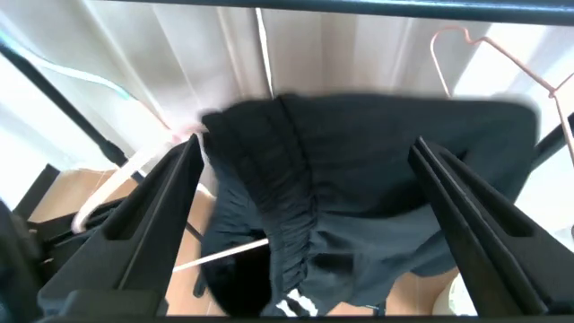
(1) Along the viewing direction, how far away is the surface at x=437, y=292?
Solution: Roughly 1.20m from the viewpoint.
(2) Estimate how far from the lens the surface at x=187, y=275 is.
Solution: Roughly 1.29m.
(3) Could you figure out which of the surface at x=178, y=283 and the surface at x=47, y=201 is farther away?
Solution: The surface at x=47, y=201 is further.
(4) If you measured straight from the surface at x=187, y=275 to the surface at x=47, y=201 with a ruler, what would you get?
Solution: The distance is about 0.91m.
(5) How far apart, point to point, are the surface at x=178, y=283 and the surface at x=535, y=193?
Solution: Approximately 1.34m.
